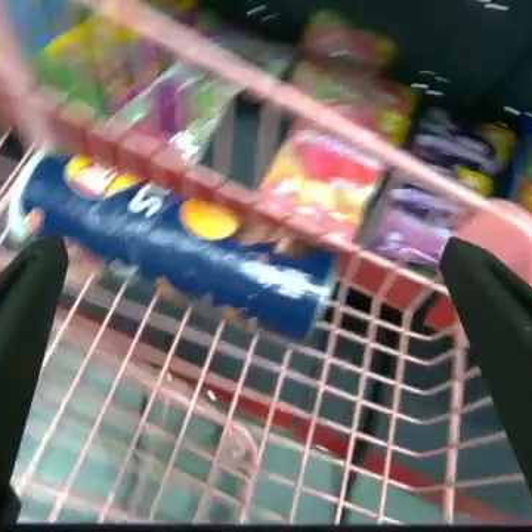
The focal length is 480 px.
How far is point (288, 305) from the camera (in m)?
0.289
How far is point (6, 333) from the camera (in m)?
0.095
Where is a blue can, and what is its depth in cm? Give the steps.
Location: (167, 235)
Edge pixels: (156, 282), (186, 200)
Span in the image = √((186 - 156)² + (282 - 200)²) = 87 px
True span ≈ 5.6 cm
Depth = focal length × true span / span in the image = 480 × 5.6 / 87 = 30.9 cm
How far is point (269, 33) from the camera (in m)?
0.637
